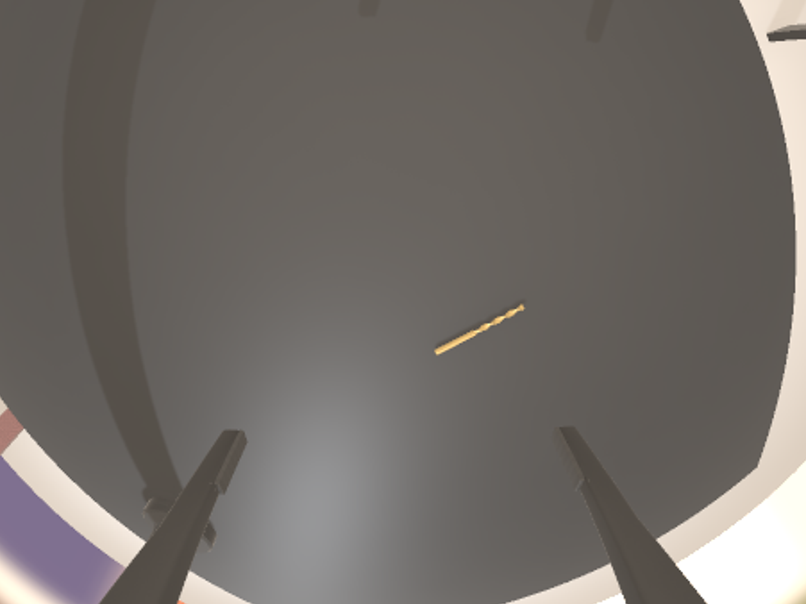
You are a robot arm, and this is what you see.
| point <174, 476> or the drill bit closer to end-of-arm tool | drill bit |
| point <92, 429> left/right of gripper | left |
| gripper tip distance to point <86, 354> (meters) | 0.271 |
